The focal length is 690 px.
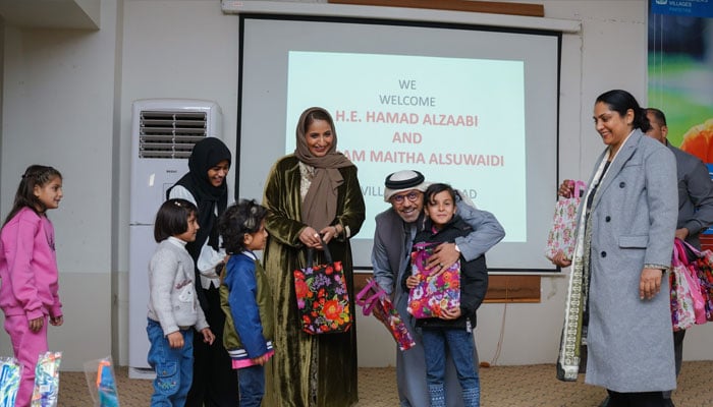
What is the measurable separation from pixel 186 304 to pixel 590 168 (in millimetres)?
3068

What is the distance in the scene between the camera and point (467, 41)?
4484mm

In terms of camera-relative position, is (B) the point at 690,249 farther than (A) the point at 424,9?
No

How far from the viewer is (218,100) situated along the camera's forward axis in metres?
4.34

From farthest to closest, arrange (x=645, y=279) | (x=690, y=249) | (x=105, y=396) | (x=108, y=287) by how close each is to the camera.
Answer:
(x=108, y=287)
(x=690, y=249)
(x=645, y=279)
(x=105, y=396)

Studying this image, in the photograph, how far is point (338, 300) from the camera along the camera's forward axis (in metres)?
3.00

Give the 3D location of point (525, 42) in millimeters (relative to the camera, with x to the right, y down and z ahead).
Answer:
(1113, -1066, 4527)

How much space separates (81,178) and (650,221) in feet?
10.5

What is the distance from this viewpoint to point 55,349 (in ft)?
13.5

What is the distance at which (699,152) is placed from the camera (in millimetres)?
4699

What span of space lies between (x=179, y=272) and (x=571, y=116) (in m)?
3.06

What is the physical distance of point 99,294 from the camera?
413cm

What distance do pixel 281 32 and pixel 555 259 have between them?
238cm

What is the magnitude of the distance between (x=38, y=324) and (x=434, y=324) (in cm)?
159

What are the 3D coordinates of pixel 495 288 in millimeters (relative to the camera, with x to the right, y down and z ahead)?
(904, 553, 4457)

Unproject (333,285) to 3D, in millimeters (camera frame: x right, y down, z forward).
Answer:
(-100, 358, 2996)

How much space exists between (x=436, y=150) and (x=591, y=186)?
1.84m

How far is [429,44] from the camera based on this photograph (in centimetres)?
445

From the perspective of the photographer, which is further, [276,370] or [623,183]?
[276,370]

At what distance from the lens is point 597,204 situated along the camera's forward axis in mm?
2578

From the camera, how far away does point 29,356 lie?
2.76 m

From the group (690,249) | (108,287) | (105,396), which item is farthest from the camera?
(108,287)
